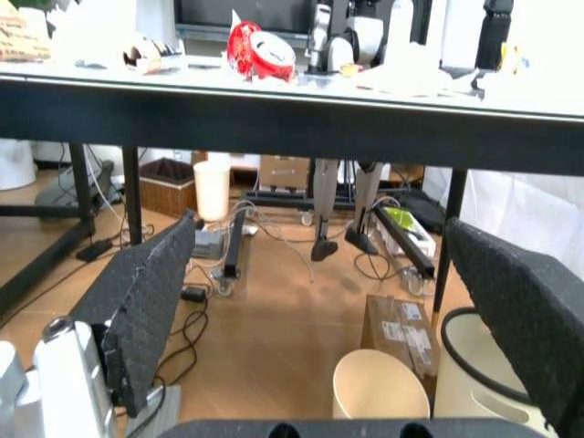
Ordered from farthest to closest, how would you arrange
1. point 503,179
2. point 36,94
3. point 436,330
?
point 503,179
point 436,330
point 36,94

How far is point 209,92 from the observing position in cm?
25.7

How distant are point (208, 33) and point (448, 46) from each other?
1.789 metres

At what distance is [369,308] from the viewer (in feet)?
3.433

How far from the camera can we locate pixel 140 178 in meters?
2.016

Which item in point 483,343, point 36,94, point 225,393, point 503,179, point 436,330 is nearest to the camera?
point 36,94

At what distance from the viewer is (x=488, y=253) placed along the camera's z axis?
9.3 centimetres

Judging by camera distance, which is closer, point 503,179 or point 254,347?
point 254,347

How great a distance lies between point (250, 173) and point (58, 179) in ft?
4.329

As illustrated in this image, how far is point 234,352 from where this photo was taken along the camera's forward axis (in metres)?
1.136

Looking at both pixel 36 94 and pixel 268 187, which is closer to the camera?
pixel 36 94

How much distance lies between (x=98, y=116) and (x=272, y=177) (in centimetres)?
195.8

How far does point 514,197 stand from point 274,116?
1785 millimetres

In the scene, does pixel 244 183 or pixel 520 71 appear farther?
pixel 244 183

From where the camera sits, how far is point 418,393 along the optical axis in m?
0.719

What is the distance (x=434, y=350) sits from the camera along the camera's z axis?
35.05 inches

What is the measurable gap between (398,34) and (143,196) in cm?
183.9

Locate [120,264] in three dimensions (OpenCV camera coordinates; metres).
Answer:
(-0.050, 0.009, 0.086)

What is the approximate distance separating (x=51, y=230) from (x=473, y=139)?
7.270 ft

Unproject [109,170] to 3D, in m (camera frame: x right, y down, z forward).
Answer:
(-1.340, -0.295, 2.171)

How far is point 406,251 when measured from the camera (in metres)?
1.587

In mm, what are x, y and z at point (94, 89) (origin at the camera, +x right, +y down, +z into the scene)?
(-171, -88, 255)

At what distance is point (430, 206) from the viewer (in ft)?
7.204
